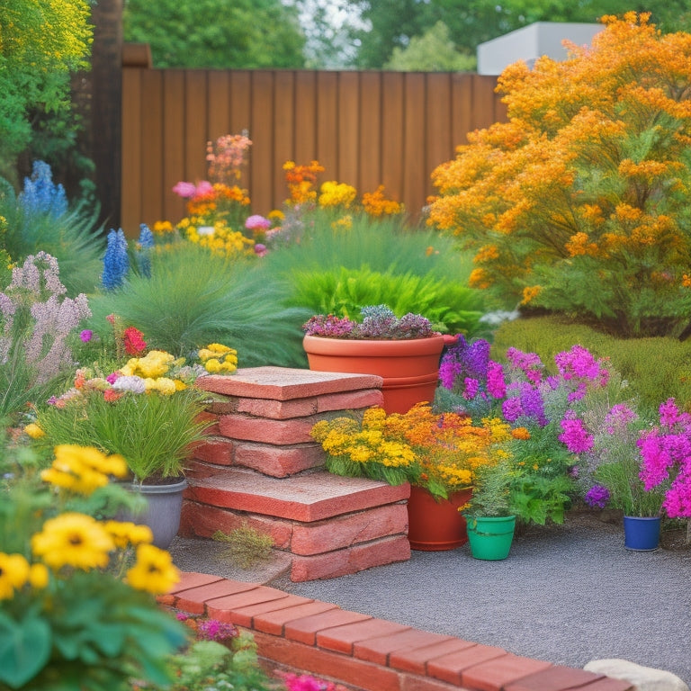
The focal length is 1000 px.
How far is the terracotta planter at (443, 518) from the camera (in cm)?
407.8
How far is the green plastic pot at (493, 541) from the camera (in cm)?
390.6
